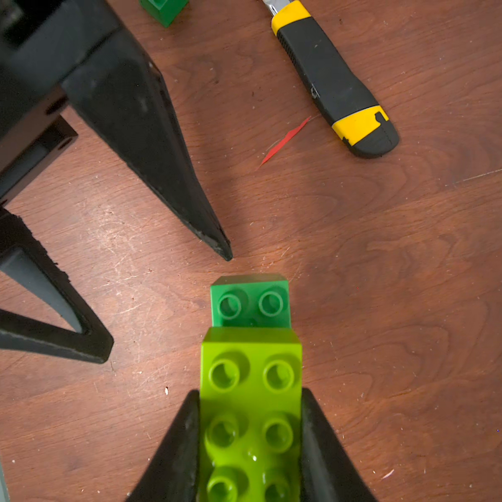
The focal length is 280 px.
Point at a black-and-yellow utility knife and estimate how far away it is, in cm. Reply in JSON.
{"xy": [347, 103], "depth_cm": 22.8}
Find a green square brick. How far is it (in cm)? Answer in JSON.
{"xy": [249, 469], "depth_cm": 8.2}
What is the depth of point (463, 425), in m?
0.243
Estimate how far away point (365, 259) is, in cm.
24.3
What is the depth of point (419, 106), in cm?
24.2
